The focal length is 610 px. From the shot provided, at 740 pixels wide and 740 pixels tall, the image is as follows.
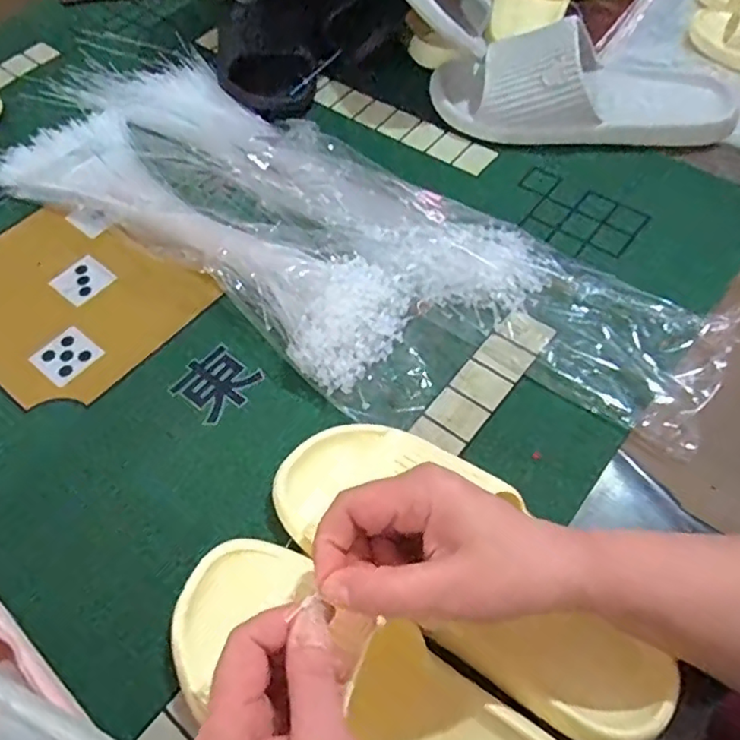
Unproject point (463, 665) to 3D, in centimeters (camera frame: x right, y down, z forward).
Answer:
(5.3, 16.8, 34.6)

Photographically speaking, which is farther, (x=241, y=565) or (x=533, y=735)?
(x=241, y=565)

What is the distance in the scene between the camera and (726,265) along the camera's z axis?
0.509 metres

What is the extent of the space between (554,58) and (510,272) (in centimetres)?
21.8

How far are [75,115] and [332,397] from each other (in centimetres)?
45.1

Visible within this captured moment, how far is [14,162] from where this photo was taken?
0.610m

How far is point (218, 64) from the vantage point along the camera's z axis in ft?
2.188

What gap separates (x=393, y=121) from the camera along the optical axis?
62.8 cm

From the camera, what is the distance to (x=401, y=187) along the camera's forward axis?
53.1 centimetres

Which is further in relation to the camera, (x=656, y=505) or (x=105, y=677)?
(x=656, y=505)

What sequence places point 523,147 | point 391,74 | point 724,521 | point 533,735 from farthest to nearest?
point 391,74
point 523,147
point 724,521
point 533,735

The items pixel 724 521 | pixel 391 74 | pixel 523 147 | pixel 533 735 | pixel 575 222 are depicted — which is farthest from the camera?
pixel 391 74

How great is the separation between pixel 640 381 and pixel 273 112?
46.0 centimetres

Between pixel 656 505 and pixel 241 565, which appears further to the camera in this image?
pixel 656 505

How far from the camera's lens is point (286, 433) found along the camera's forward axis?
0.444 m

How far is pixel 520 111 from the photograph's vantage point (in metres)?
0.577

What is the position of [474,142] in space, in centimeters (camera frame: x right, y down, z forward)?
(10.3, -22.5, 60.1)

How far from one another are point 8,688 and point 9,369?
27.2 cm

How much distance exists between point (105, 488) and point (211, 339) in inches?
5.56

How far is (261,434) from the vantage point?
44.7 centimetres

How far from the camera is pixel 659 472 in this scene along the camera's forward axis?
16.45 inches

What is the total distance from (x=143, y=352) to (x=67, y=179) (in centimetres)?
21.9

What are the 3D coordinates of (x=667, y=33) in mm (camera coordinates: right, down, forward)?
(337, -381, 694)
